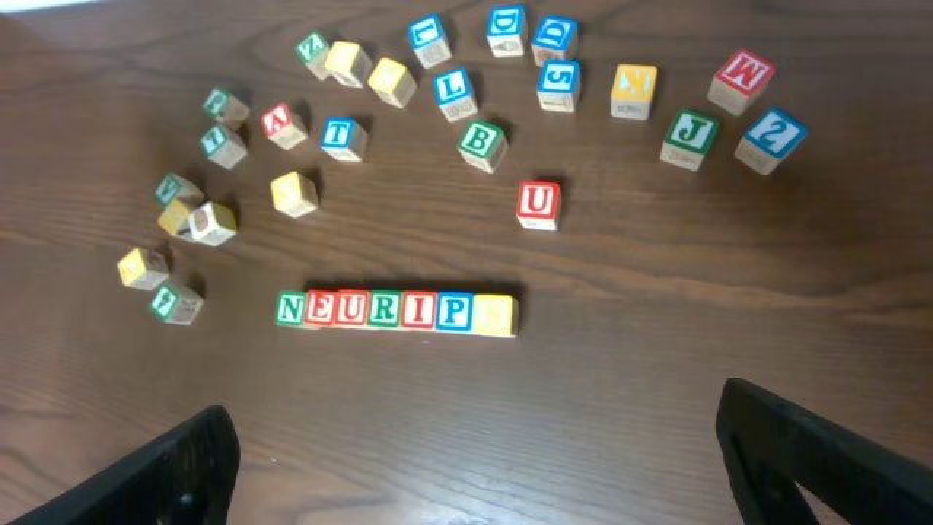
Scanning the image like a line of Arabic text, which would you come to first, the red-edged cube located at [540, 194] or the block located at [744, 78]?
the block
To shove the block located at [744, 78] toward the middle of the image, which side of it do you press on, right or left?
right
If you index the photo as a matrix with rows counted from the top, does the red-edged cube located at [540, 194] sit in an earlier row than the yellow cube located at [493, 306]?
yes
